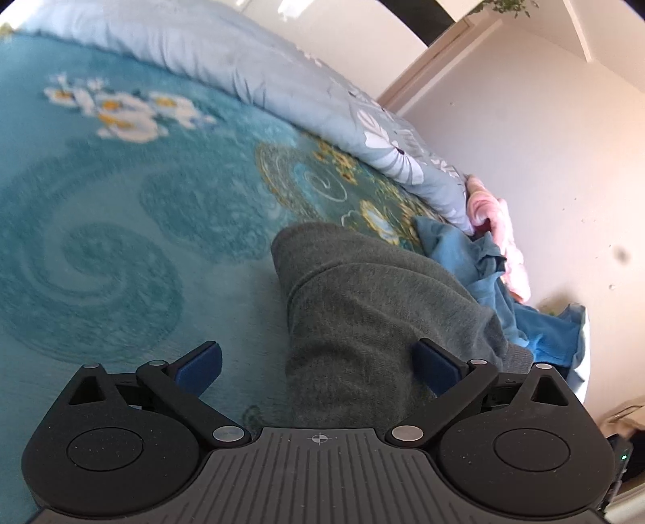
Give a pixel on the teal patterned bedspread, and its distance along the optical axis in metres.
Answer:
(100,249), 0.147 metres

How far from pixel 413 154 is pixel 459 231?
279mm

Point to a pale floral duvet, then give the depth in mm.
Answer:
(250, 76), 387 mm

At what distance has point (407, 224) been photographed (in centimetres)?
51.1

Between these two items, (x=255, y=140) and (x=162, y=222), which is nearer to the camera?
(x=162, y=222)

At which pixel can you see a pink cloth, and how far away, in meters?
(496, 225), 0.717 meters

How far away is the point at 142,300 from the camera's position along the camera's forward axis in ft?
0.491

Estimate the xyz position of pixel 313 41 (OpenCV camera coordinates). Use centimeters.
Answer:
(-3.5, -133.2, 132.2)

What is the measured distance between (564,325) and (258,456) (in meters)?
0.452

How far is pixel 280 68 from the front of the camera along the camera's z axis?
48.6cm

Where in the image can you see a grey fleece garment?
(363, 314)

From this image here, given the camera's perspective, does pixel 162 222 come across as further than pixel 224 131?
No

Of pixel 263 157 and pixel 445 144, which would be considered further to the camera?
pixel 445 144

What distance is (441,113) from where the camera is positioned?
2.603 metres

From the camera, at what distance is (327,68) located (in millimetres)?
1111

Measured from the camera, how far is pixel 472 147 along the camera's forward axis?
7.419ft

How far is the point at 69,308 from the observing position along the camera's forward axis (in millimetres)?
116

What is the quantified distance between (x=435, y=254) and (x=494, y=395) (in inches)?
13.28

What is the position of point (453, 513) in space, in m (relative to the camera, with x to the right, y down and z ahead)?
(0.024, 0.042, 0.037)

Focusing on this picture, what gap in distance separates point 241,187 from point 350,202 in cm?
18.1

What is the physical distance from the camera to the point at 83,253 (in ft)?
0.451
